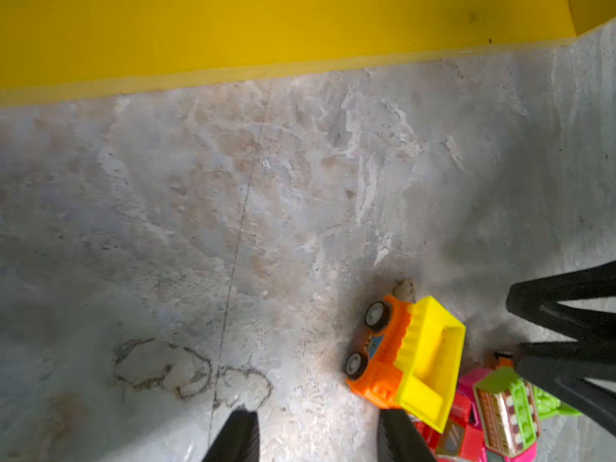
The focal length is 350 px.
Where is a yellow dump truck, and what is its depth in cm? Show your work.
Pixel: (412, 359)
Edges: (367, 338), (458, 373)
Size in the image = √((458 - 367)² + (373 - 338)²) = 97 px
Real size ≈ 3.9 cm
Distance = focal length · real size / size in the image = 350 · 3.9 / 97 = 14.1 cm
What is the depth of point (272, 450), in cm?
14.1
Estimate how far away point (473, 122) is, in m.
0.215
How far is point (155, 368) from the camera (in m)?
0.125
